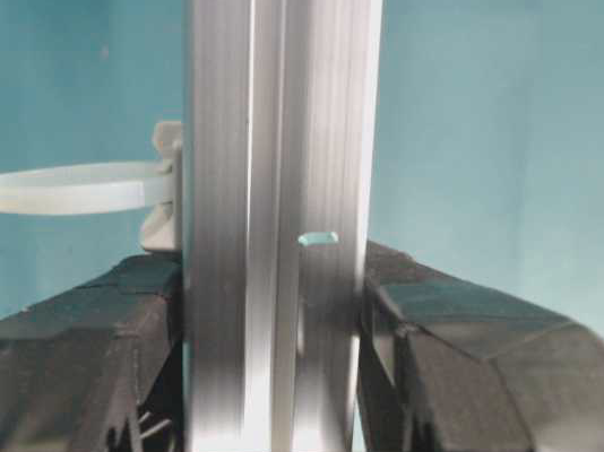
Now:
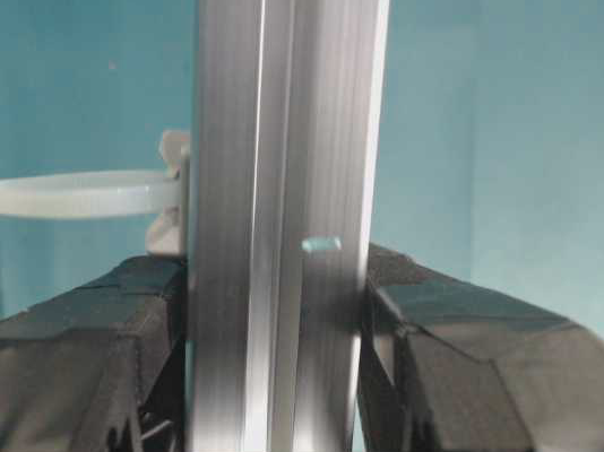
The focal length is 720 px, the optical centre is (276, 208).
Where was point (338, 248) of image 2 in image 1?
moved
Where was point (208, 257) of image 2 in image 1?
moved
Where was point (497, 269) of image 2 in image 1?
[548, 284]
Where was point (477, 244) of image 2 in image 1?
[526, 255]
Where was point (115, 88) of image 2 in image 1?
[107, 71]
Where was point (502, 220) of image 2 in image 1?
[556, 228]
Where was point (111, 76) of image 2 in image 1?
[102, 57]
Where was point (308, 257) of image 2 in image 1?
moved
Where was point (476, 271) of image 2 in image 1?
[524, 286]
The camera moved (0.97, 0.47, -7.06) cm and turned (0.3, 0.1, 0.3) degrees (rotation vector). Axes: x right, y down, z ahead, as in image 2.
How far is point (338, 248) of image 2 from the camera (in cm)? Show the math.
Match in image 1: it moved, so can't triangulate
Depth by eye ≈ 11.6 cm
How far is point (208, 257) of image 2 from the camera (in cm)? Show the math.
Match in image 1: it moved, so can't triangulate
Depth by eye ≈ 11.5 cm
